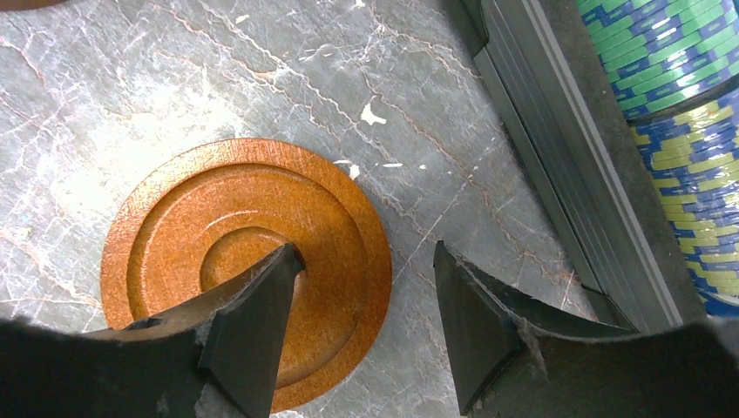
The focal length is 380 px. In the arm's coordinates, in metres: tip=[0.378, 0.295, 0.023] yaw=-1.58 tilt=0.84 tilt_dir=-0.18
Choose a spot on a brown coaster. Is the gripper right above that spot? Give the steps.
Brown coaster: pixel (247, 195)
Where the gripper would land: (361, 250)
Offset right in the image ≈ -0.045 m
Offset up in the image ≈ 0.023 m
Image right, in the arm's axes = (cos(yaw), sin(yaw)) = (cos(-1.58), sin(-1.58)) = (-0.009, -1.000)
Image up, in the arm's axes = (-sin(yaw), cos(yaw)) = (1.000, -0.009)
Move = offset right · image right + offset up · image up = -0.045 · (-0.009, -1.000) + 0.023 · (1.000, -0.009) = (0.023, 0.045) m
Goal = tip + move = (0.378, 0.295) + (0.023, 0.045) = (0.401, 0.340) m
Distance to move = √(0.023² + 0.045²) = 0.051 m
Lined up (within 0.02 m)? 0.051 ≥ 0.02, so no
